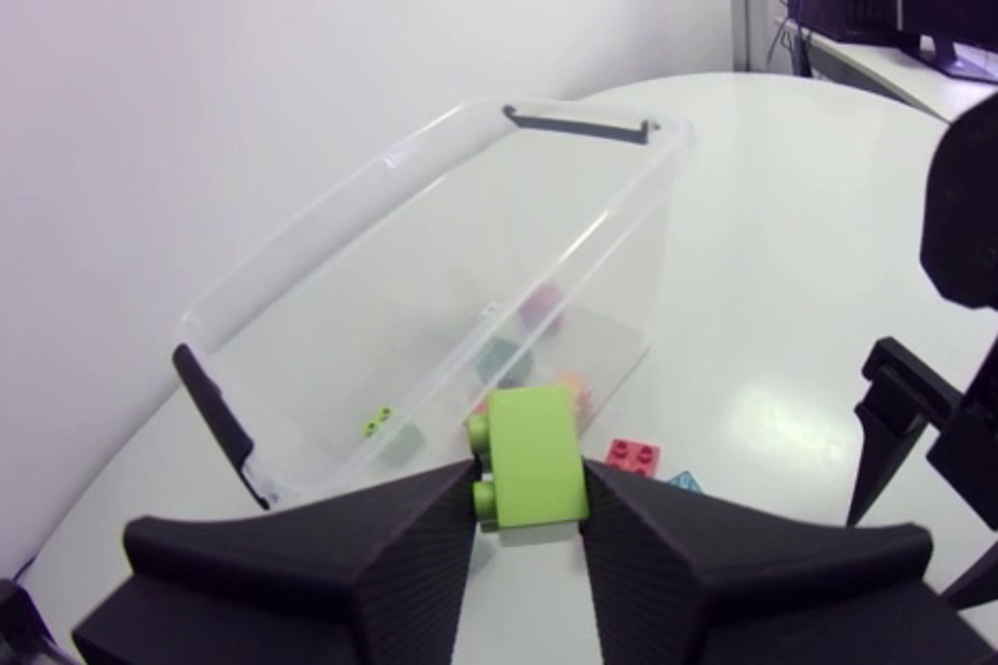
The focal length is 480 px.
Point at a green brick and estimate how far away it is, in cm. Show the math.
Pixel: (531, 495)
Endpoints: (519, 390), (532, 525)
Size in pixels = √((532 - 519)² + (525 - 390)²) = 136 px
Physical size ≈ 2.9 cm
Depth = focal length · physical size / size in pixels = 480 · 2.9 / 136 = 10.2 cm
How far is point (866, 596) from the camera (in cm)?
3.9
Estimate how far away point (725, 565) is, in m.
0.044
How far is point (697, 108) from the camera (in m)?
0.652
